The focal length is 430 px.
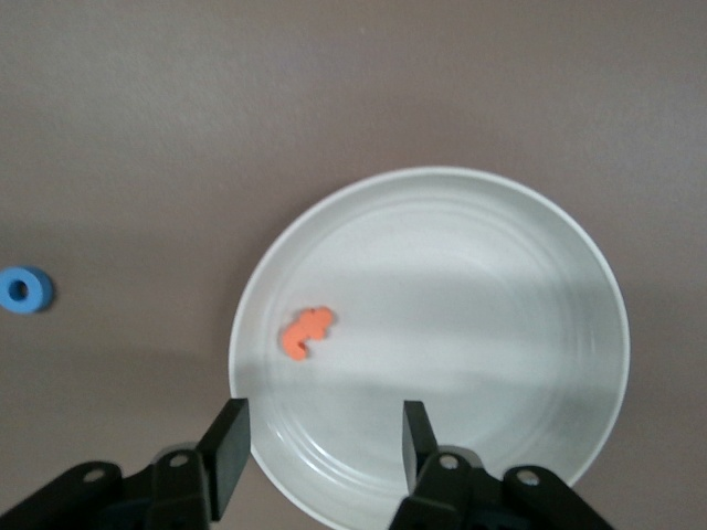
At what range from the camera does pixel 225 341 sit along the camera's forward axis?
0.768 ft

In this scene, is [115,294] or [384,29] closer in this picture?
[384,29]

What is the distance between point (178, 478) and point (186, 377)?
0.139 meters

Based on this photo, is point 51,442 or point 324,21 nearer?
point 324,21

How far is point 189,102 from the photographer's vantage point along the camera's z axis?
0.213m

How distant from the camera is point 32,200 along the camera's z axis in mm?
221

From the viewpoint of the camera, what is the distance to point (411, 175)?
19.3cm

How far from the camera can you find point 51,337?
23.3 centimetres

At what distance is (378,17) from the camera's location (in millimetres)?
207

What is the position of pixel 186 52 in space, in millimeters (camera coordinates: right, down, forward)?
(-84, -106, 209)

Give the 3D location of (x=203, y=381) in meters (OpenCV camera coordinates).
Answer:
(-0.085, 0.064, 0.238)

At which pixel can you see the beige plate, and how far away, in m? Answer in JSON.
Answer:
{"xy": [497, 331], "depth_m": 0.227}

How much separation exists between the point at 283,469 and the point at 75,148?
19.9cm

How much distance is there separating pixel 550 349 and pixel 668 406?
3.29 inches

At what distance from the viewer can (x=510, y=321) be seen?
0.740 feet

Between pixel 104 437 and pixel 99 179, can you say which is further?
pixel 104 437

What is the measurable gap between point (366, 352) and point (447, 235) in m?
0.075

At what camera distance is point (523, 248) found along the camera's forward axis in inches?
8.44
